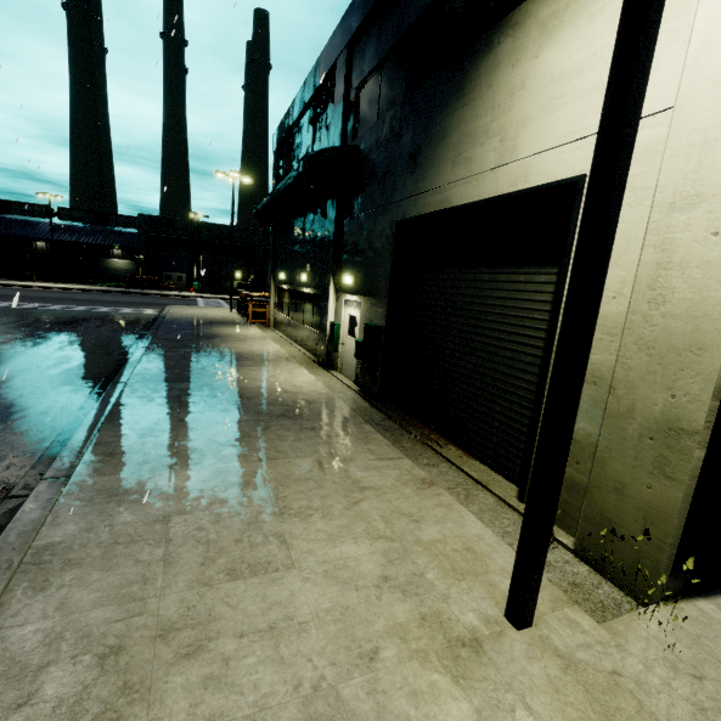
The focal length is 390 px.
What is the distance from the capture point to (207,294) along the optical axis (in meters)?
50.9

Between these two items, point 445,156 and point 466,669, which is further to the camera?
point 445,156

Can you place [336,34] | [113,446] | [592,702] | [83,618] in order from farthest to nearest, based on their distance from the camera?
[336,34] → [113,446] → [83,618] → [592,702]

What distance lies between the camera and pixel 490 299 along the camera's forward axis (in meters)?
6.92

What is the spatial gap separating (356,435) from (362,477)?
5.48 ft

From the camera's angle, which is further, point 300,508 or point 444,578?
point 300,508

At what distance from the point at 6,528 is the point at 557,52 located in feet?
29.1

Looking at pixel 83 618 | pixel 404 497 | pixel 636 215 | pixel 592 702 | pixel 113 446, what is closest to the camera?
pixel 592 702

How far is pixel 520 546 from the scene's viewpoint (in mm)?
3406

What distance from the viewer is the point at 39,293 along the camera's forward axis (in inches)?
1373

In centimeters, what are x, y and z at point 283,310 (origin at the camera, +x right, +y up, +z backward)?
(-426, 275, -2158)

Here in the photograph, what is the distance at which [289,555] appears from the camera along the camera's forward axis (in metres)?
4.12

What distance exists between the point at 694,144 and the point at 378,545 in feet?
16.8

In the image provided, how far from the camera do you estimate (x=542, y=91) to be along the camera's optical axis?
5583 millimetres

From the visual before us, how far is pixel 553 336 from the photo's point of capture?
5317 millimetres

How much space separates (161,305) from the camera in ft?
110

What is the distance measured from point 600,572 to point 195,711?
434cm

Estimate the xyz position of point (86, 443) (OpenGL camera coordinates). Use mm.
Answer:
(-4431, -1341, -6205)

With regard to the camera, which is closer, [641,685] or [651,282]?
[641,685]

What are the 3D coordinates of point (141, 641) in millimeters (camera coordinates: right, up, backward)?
(-1729, -2218, -2999)

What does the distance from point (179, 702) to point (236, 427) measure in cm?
513

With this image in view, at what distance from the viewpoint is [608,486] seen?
4.42m

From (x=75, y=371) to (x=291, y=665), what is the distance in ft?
38.0
